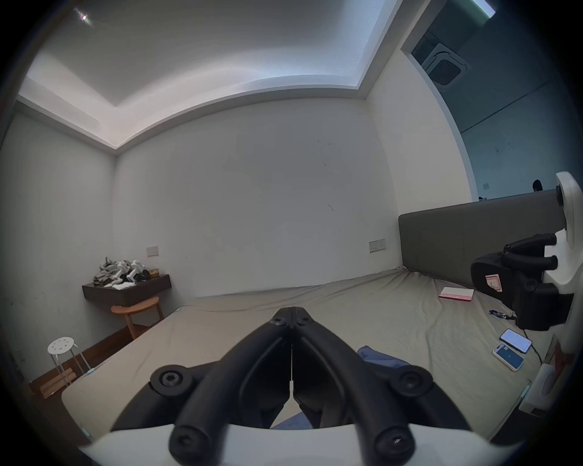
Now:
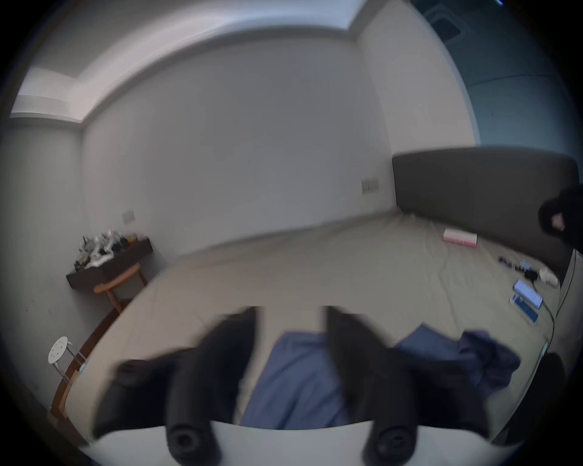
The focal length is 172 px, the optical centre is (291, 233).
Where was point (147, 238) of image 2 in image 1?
[167, 275]
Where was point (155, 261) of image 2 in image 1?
[173, 298]
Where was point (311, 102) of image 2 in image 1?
[325, 168]
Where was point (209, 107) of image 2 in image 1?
[236, 167]
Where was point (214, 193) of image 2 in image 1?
[235, 246]
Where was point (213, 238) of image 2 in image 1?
[230, 286]
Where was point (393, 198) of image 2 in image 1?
[399, 256]
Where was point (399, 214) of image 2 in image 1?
[404, 273]
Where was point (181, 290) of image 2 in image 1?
[197, 328]
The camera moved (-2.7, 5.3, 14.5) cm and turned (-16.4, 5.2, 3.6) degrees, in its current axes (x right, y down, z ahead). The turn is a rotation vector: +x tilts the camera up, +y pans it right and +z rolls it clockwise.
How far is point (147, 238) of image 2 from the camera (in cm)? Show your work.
In image 1: (167, 275)
Lens distortion: too large to triangulate
Depth ≈ 119.5 cm
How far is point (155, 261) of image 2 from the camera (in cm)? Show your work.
In image 1: (173, 298)
Lens distortion: too large to triangulate
Depth ≈ 128.5 cm
